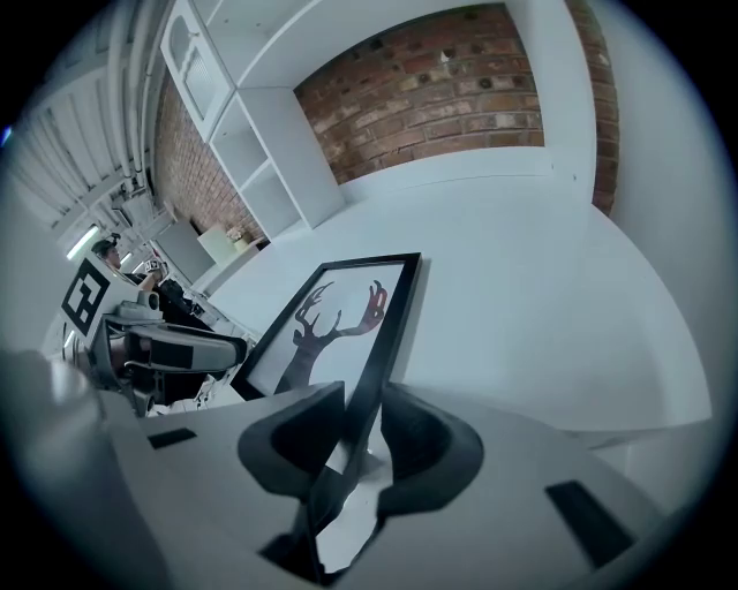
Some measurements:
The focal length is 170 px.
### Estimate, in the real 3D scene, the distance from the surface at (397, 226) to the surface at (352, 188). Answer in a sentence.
As the crow flies, the surface at (397, 226) to the surface at (352, 188) is 425 mm.

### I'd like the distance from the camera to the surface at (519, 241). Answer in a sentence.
The surface at (519, 241) has a depth from the camera of 170 mm.

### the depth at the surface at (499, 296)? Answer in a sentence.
Judging by eye, the surface at (499, 296) is 136 mm from the camera.

